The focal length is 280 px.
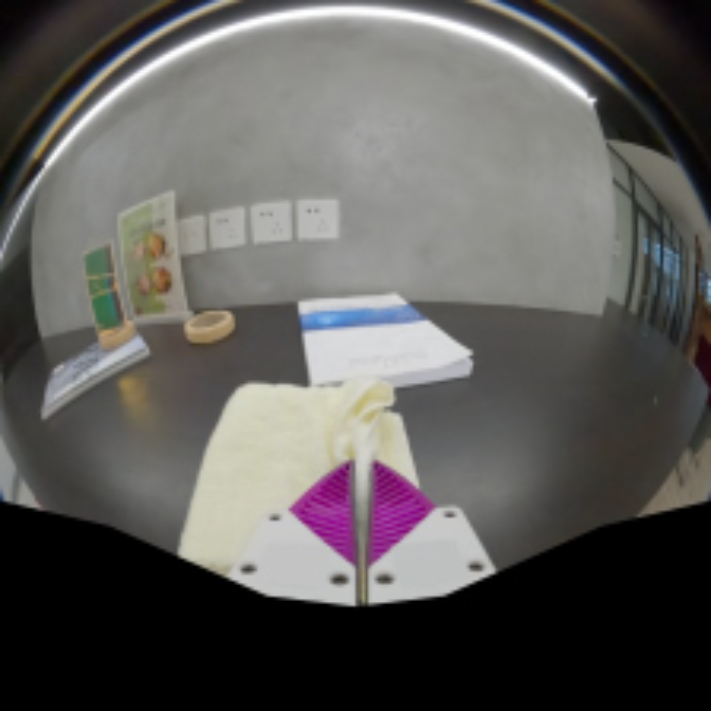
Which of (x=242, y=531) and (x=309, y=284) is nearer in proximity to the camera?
(x=242, y=531)

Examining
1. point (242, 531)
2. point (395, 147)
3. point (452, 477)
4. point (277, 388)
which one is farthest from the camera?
point (395, 147)

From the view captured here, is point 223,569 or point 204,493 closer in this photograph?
point 223,569

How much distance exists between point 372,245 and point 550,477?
0.537 m

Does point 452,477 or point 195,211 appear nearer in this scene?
point 452,477

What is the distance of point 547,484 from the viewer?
193mm

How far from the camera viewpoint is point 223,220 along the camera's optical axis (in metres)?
0.513

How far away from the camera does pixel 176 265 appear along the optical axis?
1.632 feet

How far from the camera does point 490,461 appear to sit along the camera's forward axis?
0.230 meters

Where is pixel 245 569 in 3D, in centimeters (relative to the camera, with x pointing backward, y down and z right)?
(-6.3, 6.9, -3.5)

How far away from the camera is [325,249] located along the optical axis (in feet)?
1.864

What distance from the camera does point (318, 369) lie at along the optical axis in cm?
34.1

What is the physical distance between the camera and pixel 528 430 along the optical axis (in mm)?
261

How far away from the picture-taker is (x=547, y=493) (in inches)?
7.23

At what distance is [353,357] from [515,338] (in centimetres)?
33.3

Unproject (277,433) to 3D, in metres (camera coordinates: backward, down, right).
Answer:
(-0.209, 0.062, -0.062)

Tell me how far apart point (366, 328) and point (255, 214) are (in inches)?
14.06

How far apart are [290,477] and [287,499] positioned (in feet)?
0.061

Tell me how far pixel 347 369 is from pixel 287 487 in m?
0.189

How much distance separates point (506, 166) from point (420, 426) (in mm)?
643

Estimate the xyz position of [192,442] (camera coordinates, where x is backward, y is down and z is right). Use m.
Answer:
(-0.246, 0.093, -0.174)

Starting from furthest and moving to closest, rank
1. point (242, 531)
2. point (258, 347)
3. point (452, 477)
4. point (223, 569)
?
point (258, 347), point (452, 477), point (242, 531), point (223, 569)

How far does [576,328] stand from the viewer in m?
0.539
